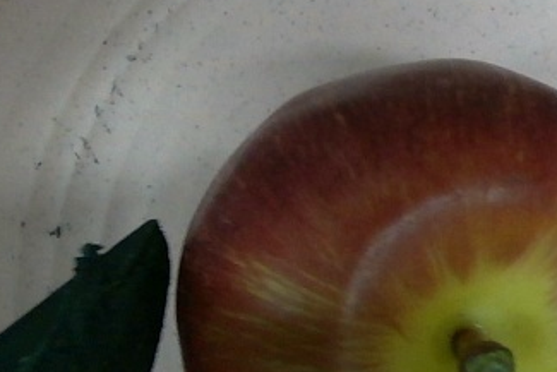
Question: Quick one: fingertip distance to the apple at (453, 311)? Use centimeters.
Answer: 2.3 centimeters.

